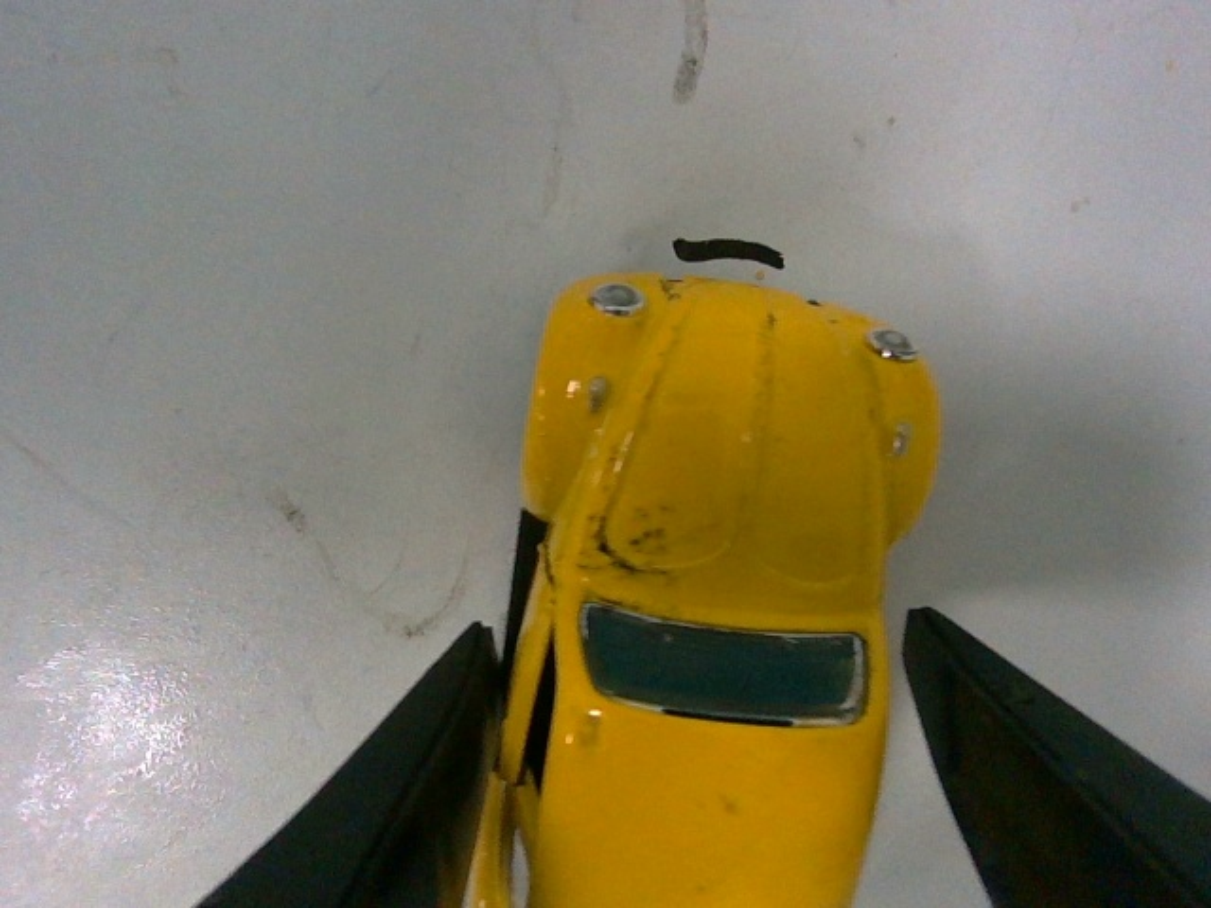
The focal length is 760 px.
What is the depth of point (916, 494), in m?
0.085
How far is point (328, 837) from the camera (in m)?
0.066
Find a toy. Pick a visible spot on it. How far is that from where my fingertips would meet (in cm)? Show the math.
Where the fingertips would meet: pixel (665, 632), depth: about 10.0 cm
Toy: pixel (731, 570), depth: about 7.9 cm
Ahead = object depth - fingertip depth = 7.9 - 10.0 = -2.1 cm
Right of the fingertips: about 0.5 cm
Down from the fingertips: about -1.1 cm
Straight-line distance = sqrt(ahead^2 + right^2 + down^2) = sqrt((-2.1)^2 + 0.5^2 + (-1.1)^2) = 2.4 cm
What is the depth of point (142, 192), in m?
0.093
